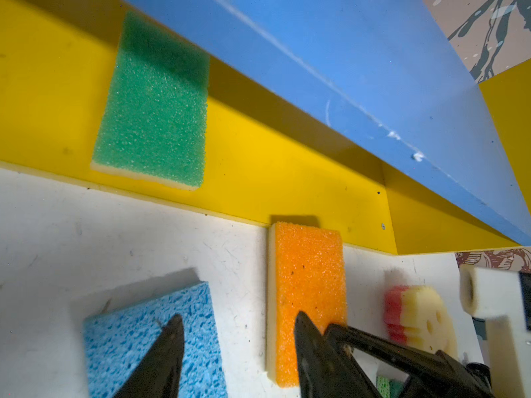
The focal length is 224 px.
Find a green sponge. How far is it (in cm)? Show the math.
Pixel: (155, 110)
Edges: (109, 90), (206, 111)
Size in the image = sqrt((206 - 109)^2 + (111 - 90)^2) = 99 px
Actual size ≈ 6.7 cm
Distance from the camera = focal length * actual size / size in the image = 224 * 6.7 / 99 = 15.2 cm
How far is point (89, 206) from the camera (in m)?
0.147
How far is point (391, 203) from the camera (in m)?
0.354
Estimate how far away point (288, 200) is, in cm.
23.5
